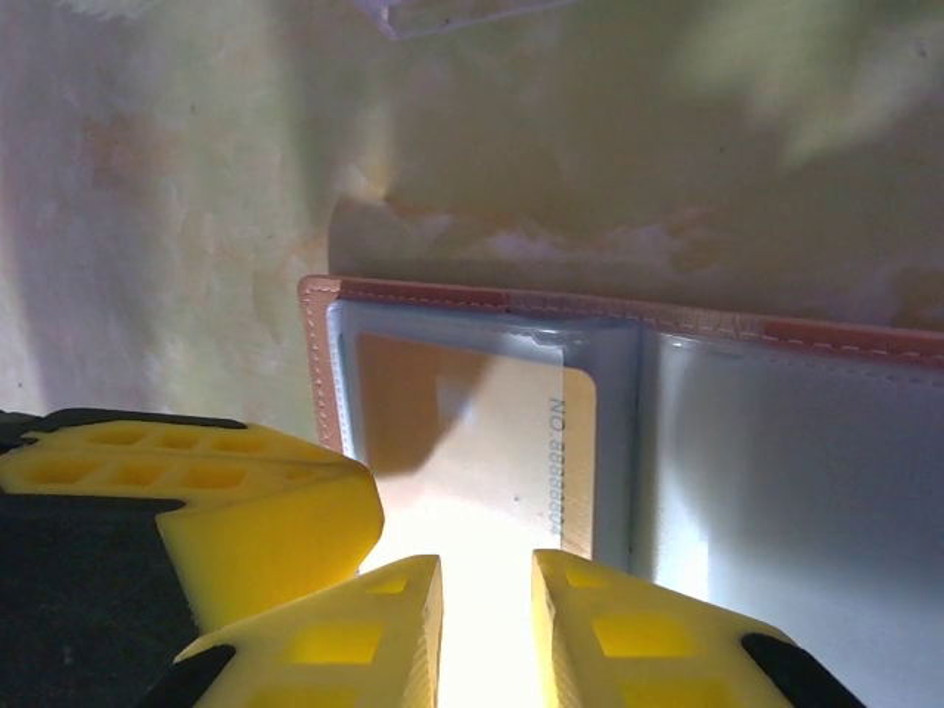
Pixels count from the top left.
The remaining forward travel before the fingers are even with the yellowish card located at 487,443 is two centimetres.
